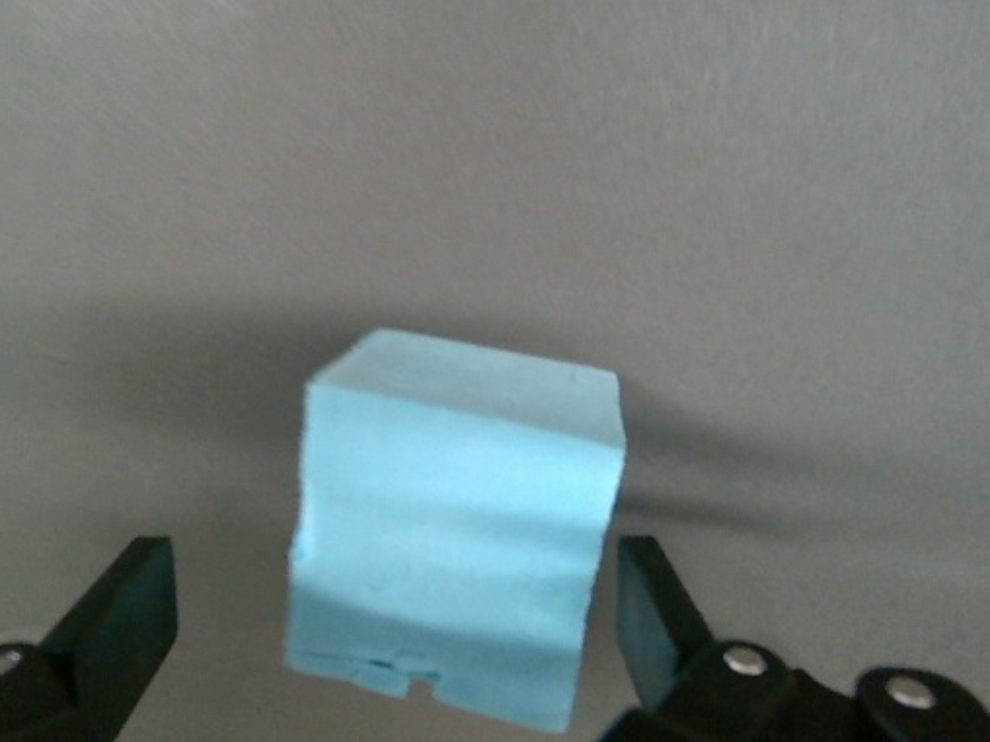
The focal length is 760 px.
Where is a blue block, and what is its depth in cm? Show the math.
Position in the image: (460, 474)
Endpoints: (302, 495), (598, 555)
Size in the image = √((598 − 302)² + (555 − 495)²) = 302 px
Real size ≈ 5.4 cm
Depth = focal length × real size ÷ size in the image = 760 × 5.4 ÷ 302 = 13.6 cm
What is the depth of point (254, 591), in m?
0.213
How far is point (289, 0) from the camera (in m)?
0.188
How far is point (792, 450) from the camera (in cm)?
18.4
